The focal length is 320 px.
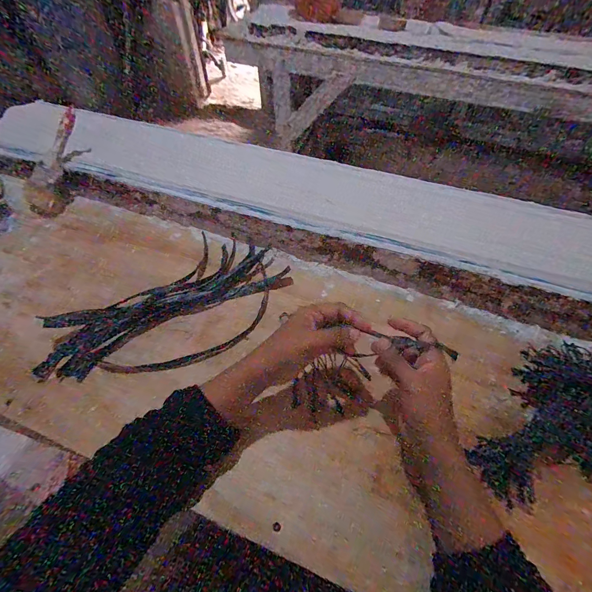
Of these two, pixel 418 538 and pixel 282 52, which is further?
pixel 282 52

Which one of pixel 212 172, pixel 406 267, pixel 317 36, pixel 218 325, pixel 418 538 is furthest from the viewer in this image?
pixel 317 36

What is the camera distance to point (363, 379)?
1.338 ft

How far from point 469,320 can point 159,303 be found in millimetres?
446

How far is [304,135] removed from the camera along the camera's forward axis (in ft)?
4.393

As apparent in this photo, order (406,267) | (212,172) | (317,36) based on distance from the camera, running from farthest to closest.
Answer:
(317,36)
(212,172)
(406,267)

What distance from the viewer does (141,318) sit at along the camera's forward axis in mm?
442

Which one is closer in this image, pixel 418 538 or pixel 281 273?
pixel 418 538

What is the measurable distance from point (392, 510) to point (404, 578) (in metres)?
0.052

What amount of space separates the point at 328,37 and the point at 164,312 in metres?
1.156

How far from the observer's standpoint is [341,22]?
1.075m

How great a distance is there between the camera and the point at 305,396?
39.5cm

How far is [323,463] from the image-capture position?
1.169 feet

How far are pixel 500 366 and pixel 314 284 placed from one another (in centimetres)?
27.6

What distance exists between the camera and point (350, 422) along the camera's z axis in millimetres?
381

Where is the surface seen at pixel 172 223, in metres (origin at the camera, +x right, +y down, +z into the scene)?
(-0.222, -0.130, 0.576)

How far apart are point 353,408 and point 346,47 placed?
122.8 cm

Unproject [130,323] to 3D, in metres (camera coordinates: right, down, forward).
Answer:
(-0.225, 0.037, 0.436)

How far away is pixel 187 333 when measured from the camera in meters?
0.445

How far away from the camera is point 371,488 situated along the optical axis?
0.342 meters

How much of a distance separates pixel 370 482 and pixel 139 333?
13.46 inches

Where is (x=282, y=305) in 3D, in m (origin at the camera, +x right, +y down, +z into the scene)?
(-0.021, 0.014, 0.475)

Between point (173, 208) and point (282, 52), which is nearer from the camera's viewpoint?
point (173, 208)
